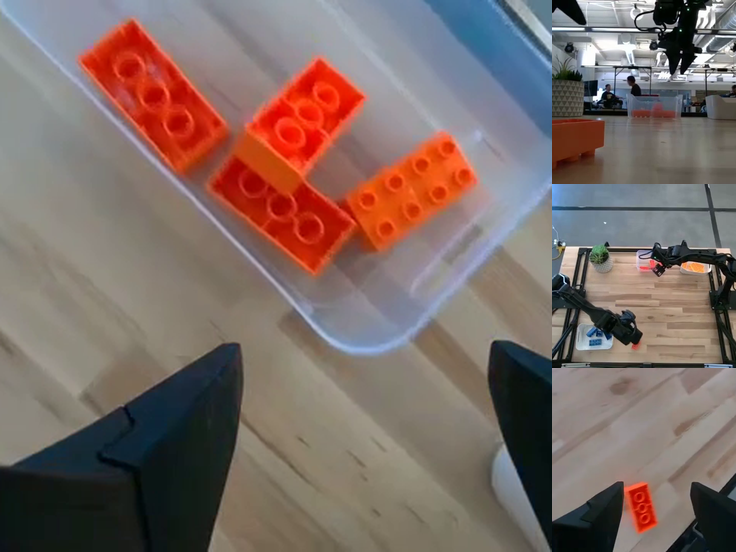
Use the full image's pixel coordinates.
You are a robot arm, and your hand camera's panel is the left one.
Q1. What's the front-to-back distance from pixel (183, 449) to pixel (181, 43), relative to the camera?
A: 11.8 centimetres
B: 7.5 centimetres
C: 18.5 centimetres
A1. C

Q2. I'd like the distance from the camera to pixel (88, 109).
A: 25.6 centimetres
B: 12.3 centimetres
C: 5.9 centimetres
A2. A

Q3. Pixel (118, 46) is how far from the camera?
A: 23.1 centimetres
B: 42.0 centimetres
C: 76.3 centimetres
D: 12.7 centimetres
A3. A

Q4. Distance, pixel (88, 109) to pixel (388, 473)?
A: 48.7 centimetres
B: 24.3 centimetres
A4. B

